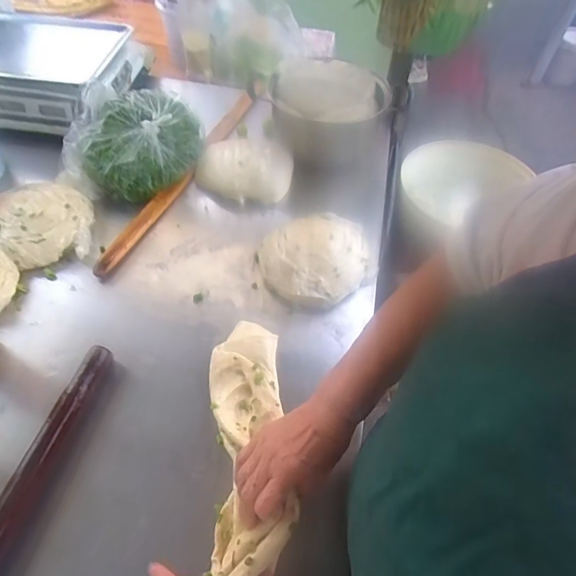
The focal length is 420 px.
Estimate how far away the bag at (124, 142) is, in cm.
78.6
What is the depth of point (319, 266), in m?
0.631
